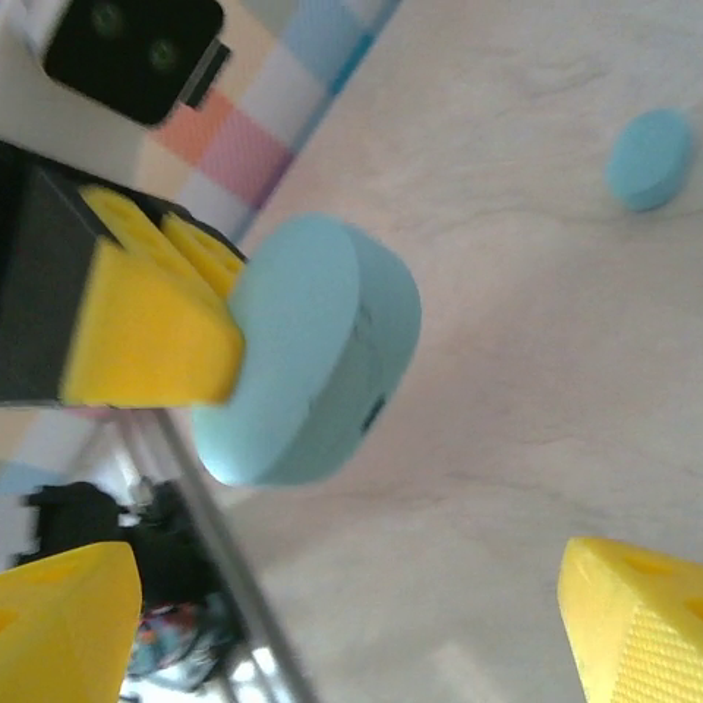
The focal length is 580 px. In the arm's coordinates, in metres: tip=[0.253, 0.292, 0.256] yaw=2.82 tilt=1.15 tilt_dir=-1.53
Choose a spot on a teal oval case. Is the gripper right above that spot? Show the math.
Teal oval case: pixel (649, 158)
Spot straight below the gripper: (686, 659)
Offset right in the image ≈ 0.065 m, ignoring height (the point only appears left of the landing spot because of the viewpoint)
Offset up in the image ≈ 0.256 m
Image right, in the arm's axes = (cos(yaw), sin(yaw)) = (cos(2.82), sin(2.82)) = (-0.949, 0.316)
Image up, in the arm's axes = (-sin(yaw), cos(yaw)) = (-0.316, -0.949)
Move = offset right · image right + offset up · image up = 0.065 · (-0.949, 0.316) + 0.256 · (-0.316, -0.949) = (-0.143, -0.222) m
Goal = tip + move = (0.253, 0.292) + (-0.143, -0.222) = (0.110, 0.070) m
Length of the move = √((-0.143)² + (-0.222)²) = 0.264 m
Lined up (within 0.02 m)? 0.264 ≥ 0.02, so no
